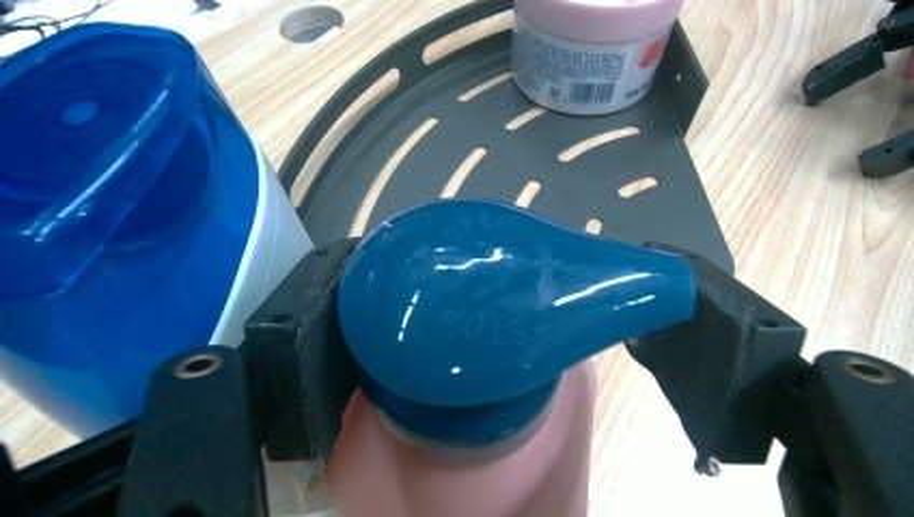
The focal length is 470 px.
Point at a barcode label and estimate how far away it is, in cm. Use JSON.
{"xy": [587, 50], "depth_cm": 25.0}
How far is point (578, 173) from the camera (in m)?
0.27
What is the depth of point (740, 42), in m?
0.33
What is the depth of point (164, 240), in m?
0.07
